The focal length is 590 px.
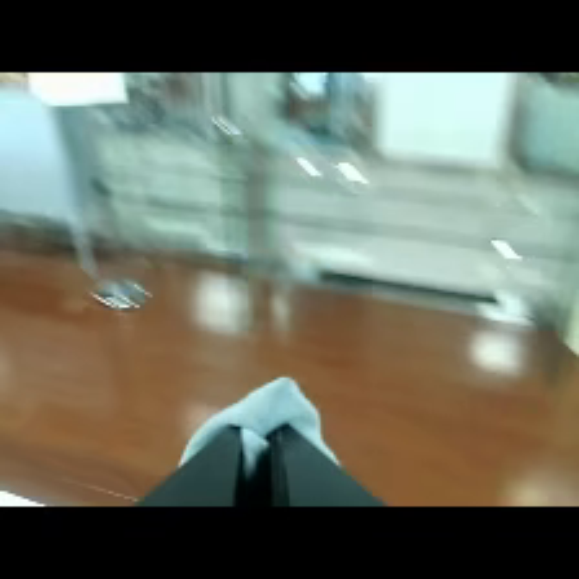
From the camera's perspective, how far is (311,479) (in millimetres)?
145

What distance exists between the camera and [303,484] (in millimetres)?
143
